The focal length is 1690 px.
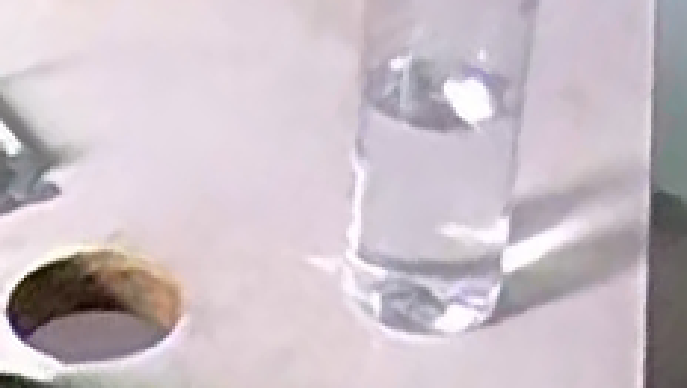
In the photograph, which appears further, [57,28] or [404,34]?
[57,28]

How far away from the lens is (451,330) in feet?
1.94

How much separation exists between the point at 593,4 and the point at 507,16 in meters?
0.21

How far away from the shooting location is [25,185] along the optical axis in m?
0.64

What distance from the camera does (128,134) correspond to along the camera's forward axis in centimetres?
67.7

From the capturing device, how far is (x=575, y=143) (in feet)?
2.33

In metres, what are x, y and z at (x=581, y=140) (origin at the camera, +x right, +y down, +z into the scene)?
(0.100, -0.022, 0.711)

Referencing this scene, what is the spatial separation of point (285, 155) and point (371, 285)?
111 mm

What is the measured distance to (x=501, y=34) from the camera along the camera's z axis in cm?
55.2

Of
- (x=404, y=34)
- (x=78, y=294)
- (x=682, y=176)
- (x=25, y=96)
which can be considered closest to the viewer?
(x=404, y=34)

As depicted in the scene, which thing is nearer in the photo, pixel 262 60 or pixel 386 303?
pixel 386 303

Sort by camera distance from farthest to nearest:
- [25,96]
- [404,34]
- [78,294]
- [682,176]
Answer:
[682,176]
[25,96]
[78,294]
[404,34]

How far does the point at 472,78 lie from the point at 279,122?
0.494ft

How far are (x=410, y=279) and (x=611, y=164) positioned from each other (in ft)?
0.46

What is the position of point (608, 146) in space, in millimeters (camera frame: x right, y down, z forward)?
(112, -20, 715)

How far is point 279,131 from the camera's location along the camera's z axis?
0.70 metres

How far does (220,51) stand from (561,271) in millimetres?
195

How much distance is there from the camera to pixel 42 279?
2.015 ft

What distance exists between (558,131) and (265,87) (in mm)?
124

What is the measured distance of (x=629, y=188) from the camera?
674 mm

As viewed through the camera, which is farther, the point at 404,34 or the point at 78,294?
the point at 78,294

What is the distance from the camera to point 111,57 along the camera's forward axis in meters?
0.70

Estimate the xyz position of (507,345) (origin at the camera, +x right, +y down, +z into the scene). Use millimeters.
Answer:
(56, 52, 582)
